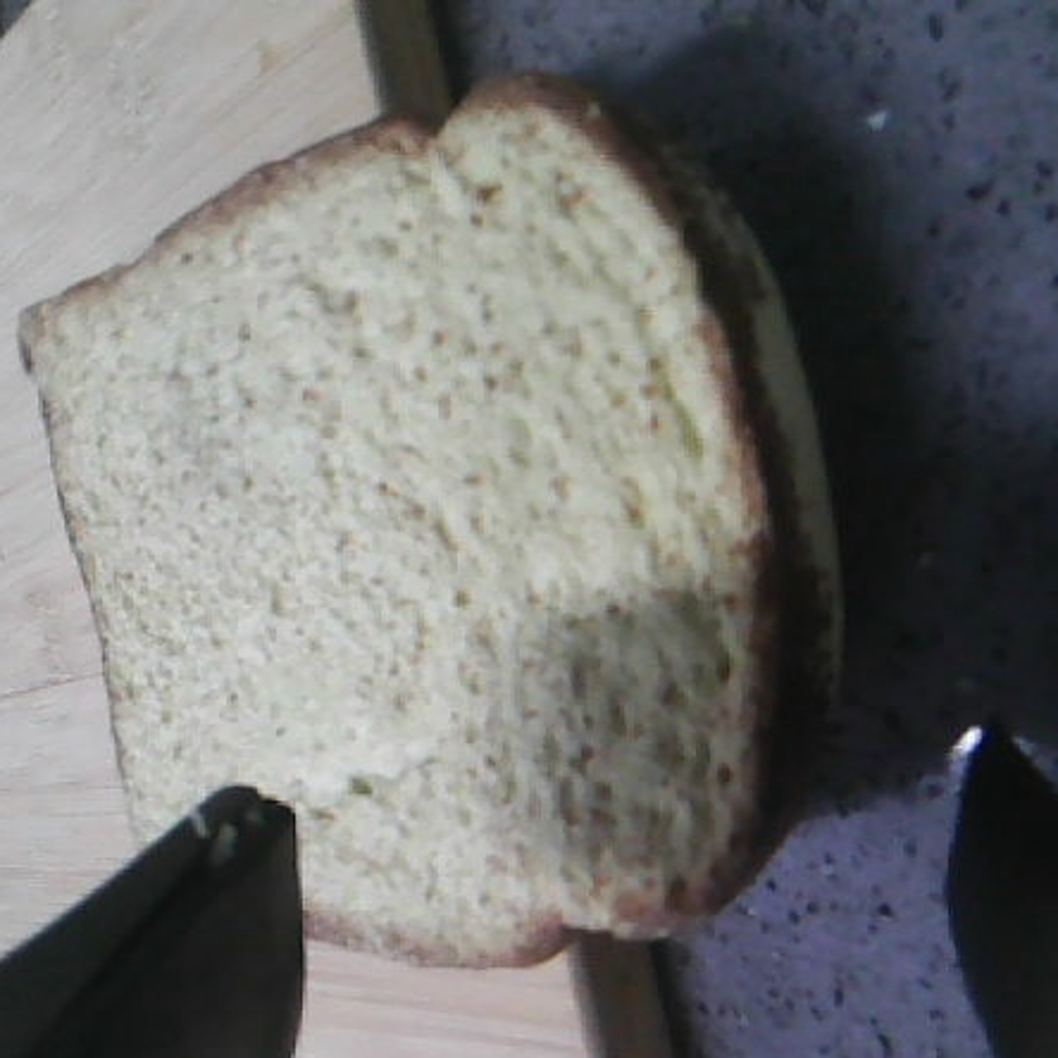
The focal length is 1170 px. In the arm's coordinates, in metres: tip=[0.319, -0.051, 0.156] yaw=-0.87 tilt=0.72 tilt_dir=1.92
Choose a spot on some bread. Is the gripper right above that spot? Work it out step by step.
Bread: at (434, 439)
Where the gripper would land: (730, 810)
Offset right in the picture ≈ -0.043 m
Offset up in the picture ≈ 0.041 m
Picture right, in the arm's axes = (cos(yaw), sin(yaw)) = (cos(-0.87), sin(-0.87)) = (0.645, -0.764)
Picture up, in the arm's axes = (-sin(yaw), cos(yaw)) = (0.764, 0.645)
Move = offset right · picture right + offset up · picture up = -0.043 · (0.645, -0.764) + 0.041 · (0.764, 0.645) = (0.004, 0.059) m
Target = tip + move = (0.319, -0.051) + (0.004, 0.059) = (0.323, 0.008) m
Length of the move = √(0.004² + 0.059²) = 0.059 m
Lined up (within 0.02 m)? 0.059 ≥ 0.02, so no
